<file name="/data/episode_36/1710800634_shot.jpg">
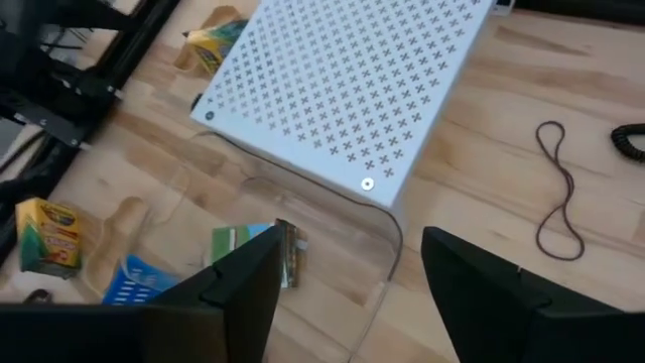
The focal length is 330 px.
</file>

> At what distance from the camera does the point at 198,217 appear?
Around 45.1 centimetres.
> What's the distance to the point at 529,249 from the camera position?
Depth: 31.9 centimetres.
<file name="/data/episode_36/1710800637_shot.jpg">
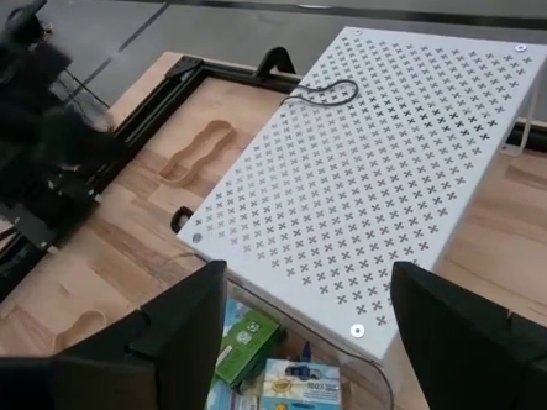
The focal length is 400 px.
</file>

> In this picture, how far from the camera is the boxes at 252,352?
The boxes at 252,352 sits about 37.5 centimetres away.
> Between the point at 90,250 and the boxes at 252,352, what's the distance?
Straight line: 36.5 centimetres.
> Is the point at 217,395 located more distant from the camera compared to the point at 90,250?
no
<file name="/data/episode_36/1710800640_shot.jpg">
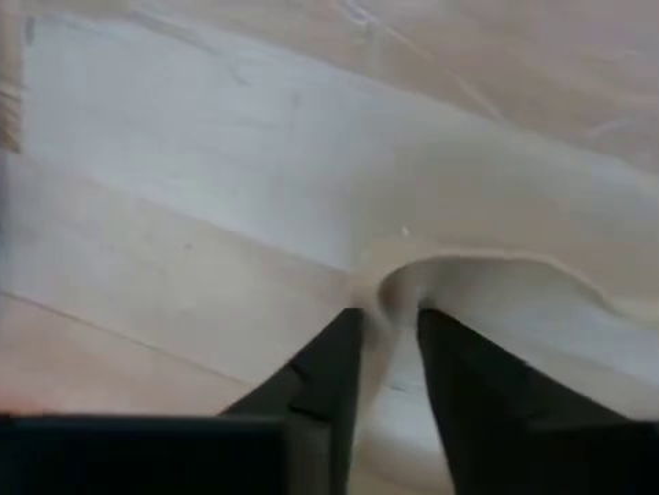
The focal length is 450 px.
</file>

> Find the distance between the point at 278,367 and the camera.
Close to 12.4 centimetres.
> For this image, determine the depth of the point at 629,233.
I'd estimate 9.3 centimetres.
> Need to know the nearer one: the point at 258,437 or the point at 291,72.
the point at 258,437
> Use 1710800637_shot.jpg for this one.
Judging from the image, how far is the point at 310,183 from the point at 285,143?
That's roughly 6.0 centimetres.
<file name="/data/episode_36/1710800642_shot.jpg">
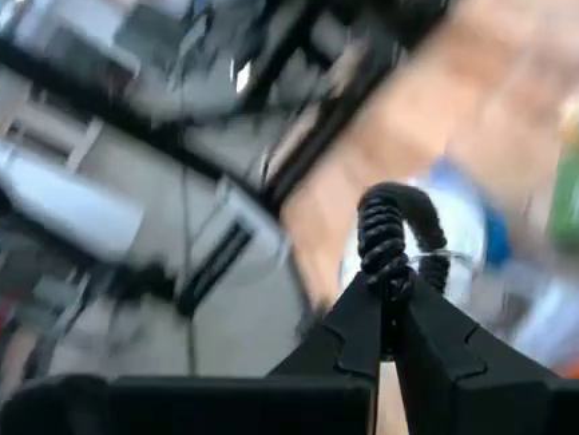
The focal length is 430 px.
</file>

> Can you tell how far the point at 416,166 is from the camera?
Depth: 51.4 centimetres.
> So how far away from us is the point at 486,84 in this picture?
47.7 centimetres.
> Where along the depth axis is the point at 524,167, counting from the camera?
Depth: 38.8 centimetres.
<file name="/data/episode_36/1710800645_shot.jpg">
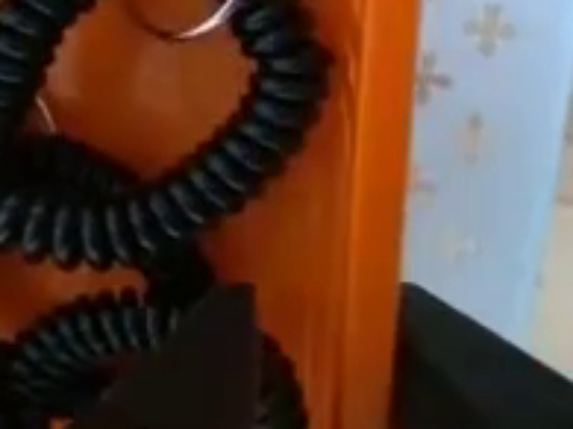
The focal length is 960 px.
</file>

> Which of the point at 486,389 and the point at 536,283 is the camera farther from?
The point at 536,283, it's more distant.
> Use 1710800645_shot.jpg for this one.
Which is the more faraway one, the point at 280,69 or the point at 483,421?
I'd go with the point at 280,69.
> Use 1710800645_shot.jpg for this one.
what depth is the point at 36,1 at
Somewhere near 13.9 centimetres.
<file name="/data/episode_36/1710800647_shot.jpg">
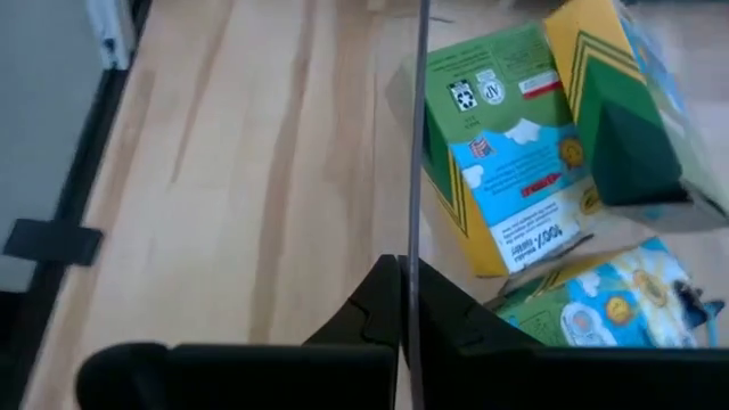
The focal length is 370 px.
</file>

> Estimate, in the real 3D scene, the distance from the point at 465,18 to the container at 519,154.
roughly 21.6 centimetres
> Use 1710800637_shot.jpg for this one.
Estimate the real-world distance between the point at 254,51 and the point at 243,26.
roughly 33.8 centimetres
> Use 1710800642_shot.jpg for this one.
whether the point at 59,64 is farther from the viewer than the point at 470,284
yes
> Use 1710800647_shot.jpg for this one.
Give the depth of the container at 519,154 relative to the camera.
The camera is 15.8 centimetres from the container at 519,154.
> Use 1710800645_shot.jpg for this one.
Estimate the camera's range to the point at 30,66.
The point at 30,66 sits about 14.3 centimetres away.
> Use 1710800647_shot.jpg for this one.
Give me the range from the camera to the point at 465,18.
The depth is 32.0 centimetres.
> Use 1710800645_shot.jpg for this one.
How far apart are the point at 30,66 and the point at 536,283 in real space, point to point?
About 8.4 centimetres apart.
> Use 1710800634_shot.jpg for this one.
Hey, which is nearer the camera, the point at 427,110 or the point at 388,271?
The point at 427,110 sits closer.
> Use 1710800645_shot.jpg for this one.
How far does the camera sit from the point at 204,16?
The point at 204,16 sits about 14.6 centimetres away.
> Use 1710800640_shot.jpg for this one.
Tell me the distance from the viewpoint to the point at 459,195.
It's 9.6 centimetres away.
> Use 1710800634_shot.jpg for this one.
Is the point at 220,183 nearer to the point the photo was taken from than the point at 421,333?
no
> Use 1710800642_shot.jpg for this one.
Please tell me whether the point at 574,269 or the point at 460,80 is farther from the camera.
The point at 460,80, by depth.
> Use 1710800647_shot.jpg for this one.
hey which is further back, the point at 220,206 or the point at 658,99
The point at 220,206 is more distant.
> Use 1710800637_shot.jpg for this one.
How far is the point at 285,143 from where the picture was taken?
The camera is 40.4 centimetres from the point at 285,143.
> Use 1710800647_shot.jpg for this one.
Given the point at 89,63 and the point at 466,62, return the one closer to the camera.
The point at 466,62 is closer to the camera.
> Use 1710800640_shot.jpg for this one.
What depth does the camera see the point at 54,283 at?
About 12.9 centimetres.
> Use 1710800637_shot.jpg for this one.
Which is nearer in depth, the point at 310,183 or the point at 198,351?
The point at 198,351, it seems.
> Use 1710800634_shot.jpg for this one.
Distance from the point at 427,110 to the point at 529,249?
They're about 18.7 centimetres apart.
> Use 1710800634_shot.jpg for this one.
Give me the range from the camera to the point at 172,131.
The camera is 51.6 centimetres from the point at 172,131.
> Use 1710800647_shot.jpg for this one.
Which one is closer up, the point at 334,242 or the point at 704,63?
Looks like the point at 334,242.
